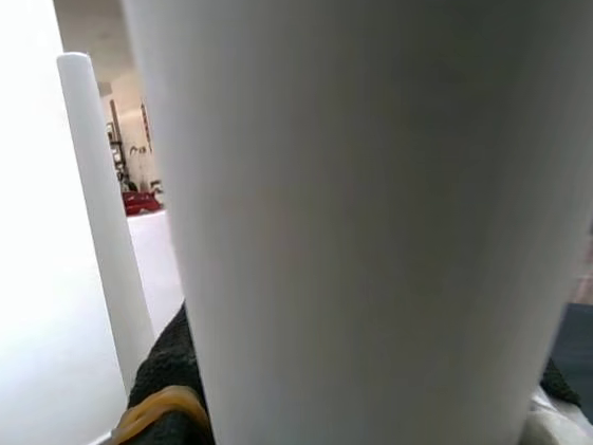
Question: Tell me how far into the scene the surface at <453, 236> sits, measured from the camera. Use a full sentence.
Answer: The camera sees the surface at <453, 236> at a depth of 0.046 m.

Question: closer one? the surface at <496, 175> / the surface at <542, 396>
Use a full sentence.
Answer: Measured from the camera, the closer of the surface at <496, 175> and the surface at <542, 396> is the surface at <496, 175>.

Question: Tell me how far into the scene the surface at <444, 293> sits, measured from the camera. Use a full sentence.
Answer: The image puts the surface at <444, 293> at a depth of 0.049 m.

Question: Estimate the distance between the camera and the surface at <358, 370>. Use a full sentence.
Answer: The camera depth at the surface at <358, 370> is 0.054 m.

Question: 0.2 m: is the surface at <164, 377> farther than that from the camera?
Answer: No.

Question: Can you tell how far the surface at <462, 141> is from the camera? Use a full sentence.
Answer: The distance between the camera and the surface at <462, 141> comes out to 0.043 m.

